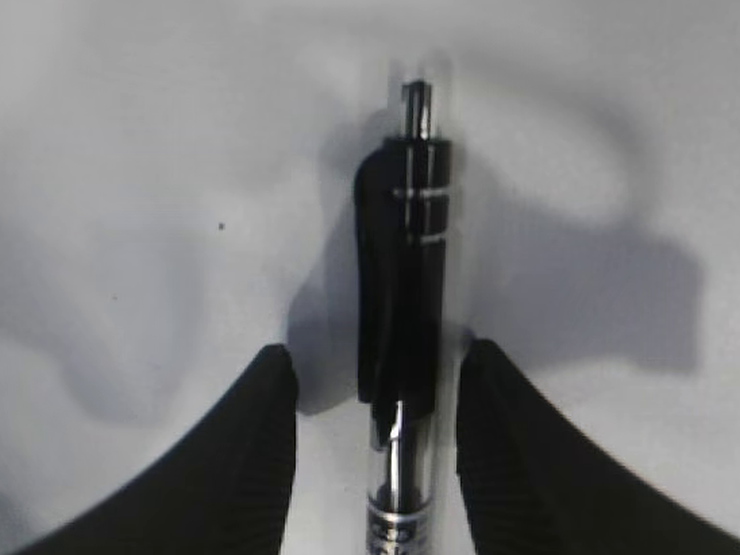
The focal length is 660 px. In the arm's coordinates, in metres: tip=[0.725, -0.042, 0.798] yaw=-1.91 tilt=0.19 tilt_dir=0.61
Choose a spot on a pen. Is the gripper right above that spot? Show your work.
Pen: pixel (401, 181)
Spot straight below the gripper: (373, 361)
Error right in the image: about 0.005 m
Error up in the image: about 0.035 m
Image right, in the arm's axes = (cos(yaw), sin(yaw)) = (cos(-1.91), sin(-1.91)) = (-0.333, -0.943)
Image up, in the arm's axes = (-sin(yaw), cos(yaw)) = (0.943, -0.333)
Move = error right * image right + error up * image up = 0.005 * (-0.333, -0.943) + 0.035 * (0.943, -0.333) = (0.031, -0.016) m
Goal = tip + move = (0.725, -0.042) + (0.031, -0.016) = (0.756, -0.058) m
Length of the move = sqrt(0.031^2 + (-0.016)^2) = 0.035 m
Lined up (within 0.02 m)? 0.035 >= 0.02, so no
